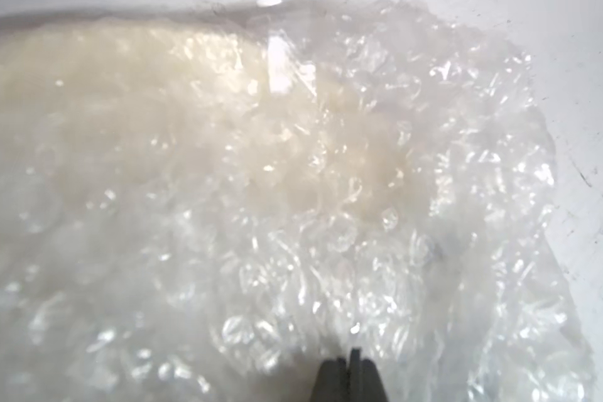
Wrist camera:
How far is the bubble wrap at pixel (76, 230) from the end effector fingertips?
The bubble wrap at pixel (76, 230) lies roughly 0.064 m from the fingertips.

